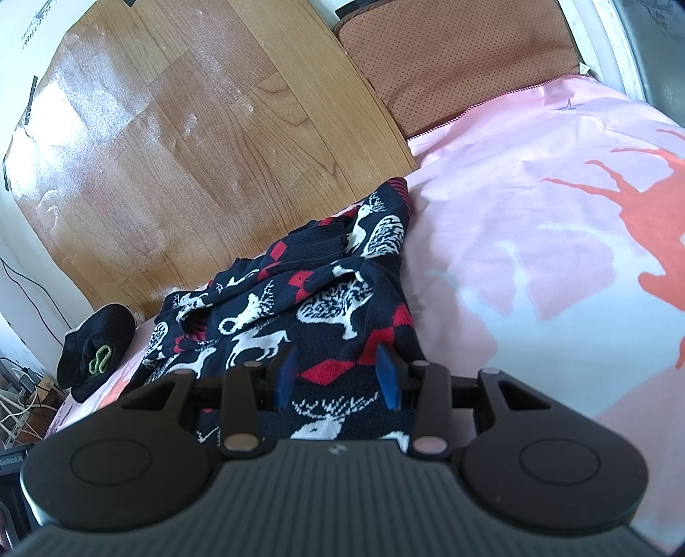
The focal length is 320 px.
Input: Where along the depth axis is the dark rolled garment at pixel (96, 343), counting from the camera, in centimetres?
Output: 41.0 cm
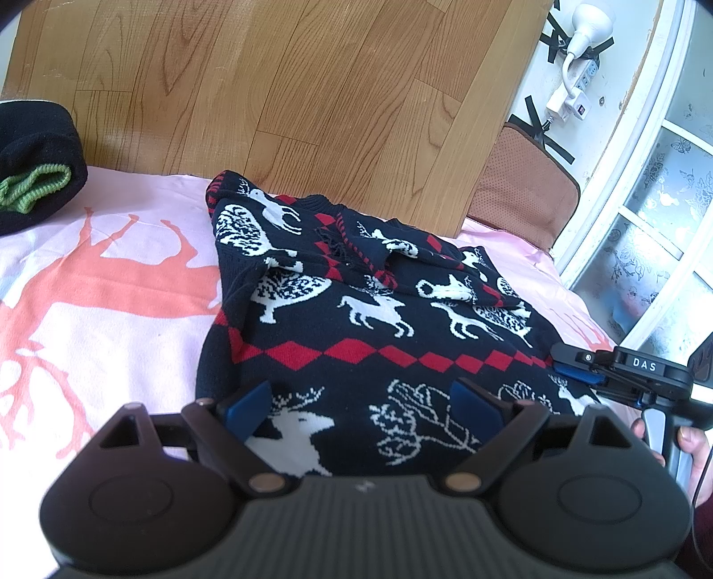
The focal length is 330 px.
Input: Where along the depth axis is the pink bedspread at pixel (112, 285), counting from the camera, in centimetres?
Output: 14.4 cm
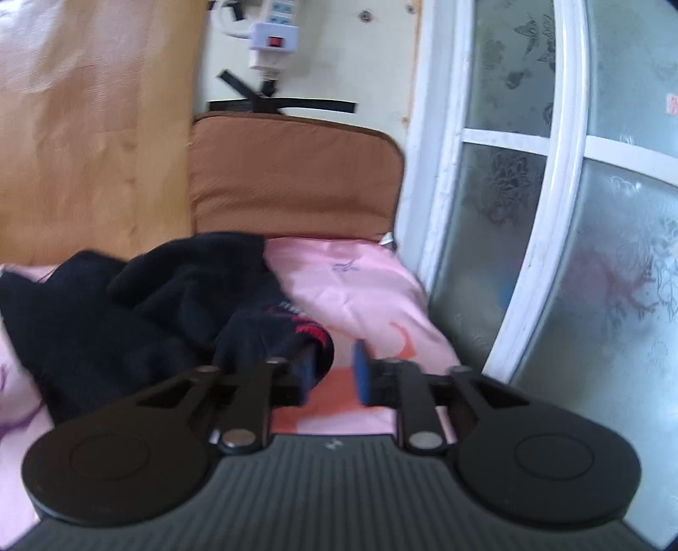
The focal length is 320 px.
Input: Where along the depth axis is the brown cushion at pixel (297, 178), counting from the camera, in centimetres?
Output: 43.5 cm
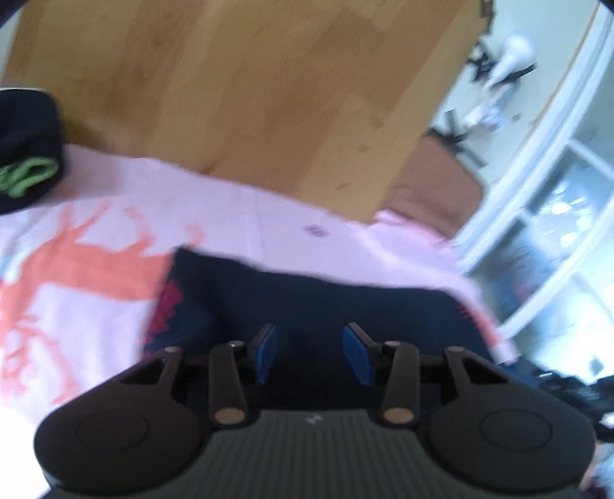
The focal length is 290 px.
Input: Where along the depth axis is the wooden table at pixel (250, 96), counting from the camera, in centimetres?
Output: 33.5 cm
